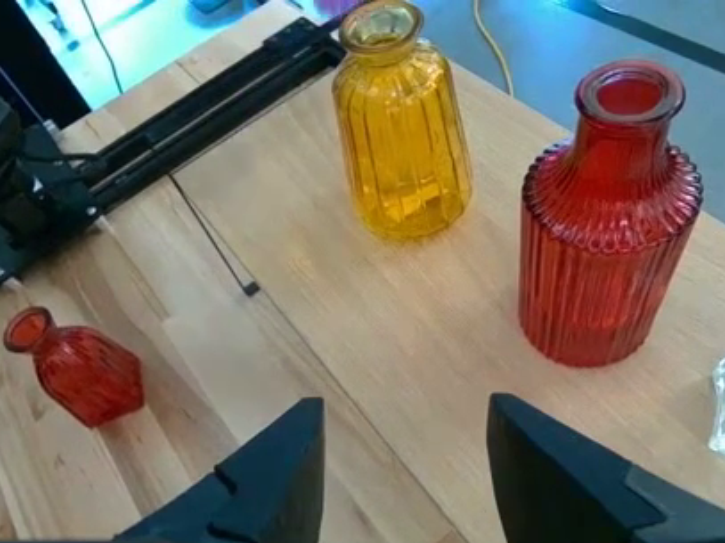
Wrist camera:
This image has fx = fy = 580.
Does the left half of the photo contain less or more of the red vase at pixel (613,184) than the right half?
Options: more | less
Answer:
less
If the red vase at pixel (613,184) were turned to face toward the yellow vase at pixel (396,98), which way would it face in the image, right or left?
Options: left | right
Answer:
left
